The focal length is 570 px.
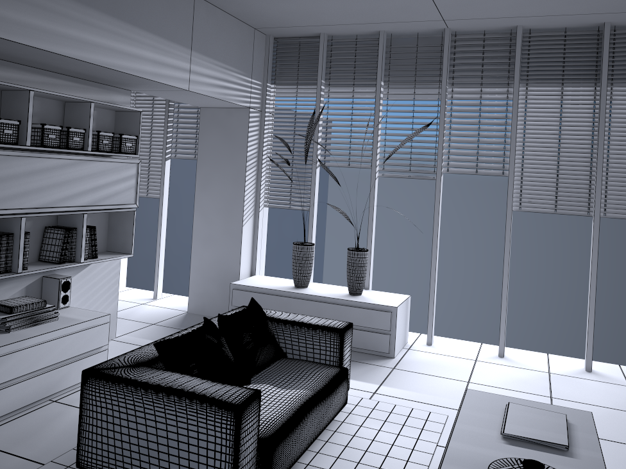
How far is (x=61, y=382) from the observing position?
3.87m

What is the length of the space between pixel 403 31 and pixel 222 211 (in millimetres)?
2633

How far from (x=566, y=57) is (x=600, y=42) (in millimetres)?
303

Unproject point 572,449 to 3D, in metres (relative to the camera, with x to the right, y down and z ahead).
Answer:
(1.18, 0.97, 2.70)

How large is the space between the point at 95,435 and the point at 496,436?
191 cm

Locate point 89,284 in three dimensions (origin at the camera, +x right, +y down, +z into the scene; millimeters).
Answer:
(-1865, 413, 4806)

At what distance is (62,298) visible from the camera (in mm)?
4318

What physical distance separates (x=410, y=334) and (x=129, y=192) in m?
3.10

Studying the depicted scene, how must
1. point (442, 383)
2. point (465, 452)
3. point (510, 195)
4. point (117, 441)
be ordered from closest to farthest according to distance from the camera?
1. point (465, 452)
2. point (117, 441)
3. point (442, 383)
4. point (510, 195)

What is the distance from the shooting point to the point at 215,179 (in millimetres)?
5999

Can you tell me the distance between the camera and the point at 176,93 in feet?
16.4

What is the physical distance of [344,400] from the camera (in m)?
3.78

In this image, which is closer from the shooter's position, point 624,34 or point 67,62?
point 67,62

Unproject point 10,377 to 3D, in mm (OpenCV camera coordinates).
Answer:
(-1796, 839, 3488)

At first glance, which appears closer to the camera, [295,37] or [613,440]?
[613,440]

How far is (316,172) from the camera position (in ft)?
19.2

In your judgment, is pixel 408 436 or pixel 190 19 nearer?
pixel 408 436

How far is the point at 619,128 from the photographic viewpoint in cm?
492

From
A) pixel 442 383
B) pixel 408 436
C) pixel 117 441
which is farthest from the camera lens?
pixel 442 383

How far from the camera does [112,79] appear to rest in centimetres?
433

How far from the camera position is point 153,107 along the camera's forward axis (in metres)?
6.72

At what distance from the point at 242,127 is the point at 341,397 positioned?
3.16m

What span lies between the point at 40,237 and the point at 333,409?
2.48 meters
